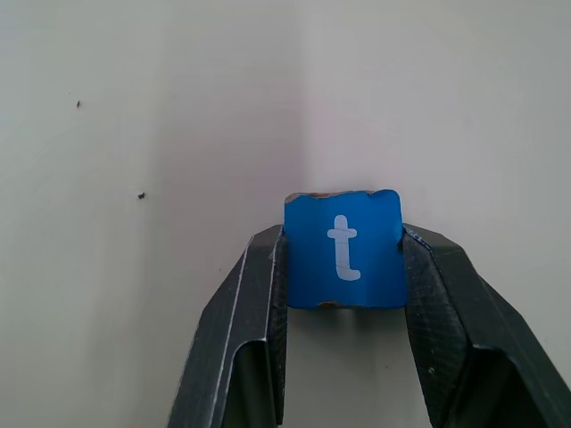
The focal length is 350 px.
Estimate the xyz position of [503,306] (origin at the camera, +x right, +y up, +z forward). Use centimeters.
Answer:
(4.0, -1.7, 6.3)

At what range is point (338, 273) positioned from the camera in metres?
0.09

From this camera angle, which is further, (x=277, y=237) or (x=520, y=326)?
(x=277, y=237)

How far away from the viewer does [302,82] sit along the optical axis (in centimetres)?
13.0

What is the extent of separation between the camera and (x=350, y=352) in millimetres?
100

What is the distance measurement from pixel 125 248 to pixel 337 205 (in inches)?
2.73

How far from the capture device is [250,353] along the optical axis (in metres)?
0.06

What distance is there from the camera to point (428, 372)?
73mm

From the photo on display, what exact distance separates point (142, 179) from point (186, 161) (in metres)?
0.02

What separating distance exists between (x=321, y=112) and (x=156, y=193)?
2.54 inches

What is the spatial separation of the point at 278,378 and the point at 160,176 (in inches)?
3.21

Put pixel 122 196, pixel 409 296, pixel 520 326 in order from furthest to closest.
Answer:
pixel 122 196
pixel 409 296
pixel 520 326

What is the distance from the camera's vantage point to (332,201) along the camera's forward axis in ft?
0.32

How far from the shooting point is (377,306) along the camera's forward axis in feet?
0.30

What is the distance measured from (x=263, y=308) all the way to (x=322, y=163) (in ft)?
0.22

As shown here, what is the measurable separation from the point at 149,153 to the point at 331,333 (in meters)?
0.09

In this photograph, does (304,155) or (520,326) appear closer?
(520,326)

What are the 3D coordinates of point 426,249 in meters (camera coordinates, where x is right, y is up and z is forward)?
(0.032, -0.008, 0.076)

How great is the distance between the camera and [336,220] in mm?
97

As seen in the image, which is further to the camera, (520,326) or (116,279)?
(116,279)

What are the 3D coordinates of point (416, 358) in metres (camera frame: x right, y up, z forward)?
(0.031, -0.033, 0.081)

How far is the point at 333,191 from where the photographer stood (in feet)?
0.39

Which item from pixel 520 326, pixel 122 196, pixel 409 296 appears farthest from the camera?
pixel 122 196
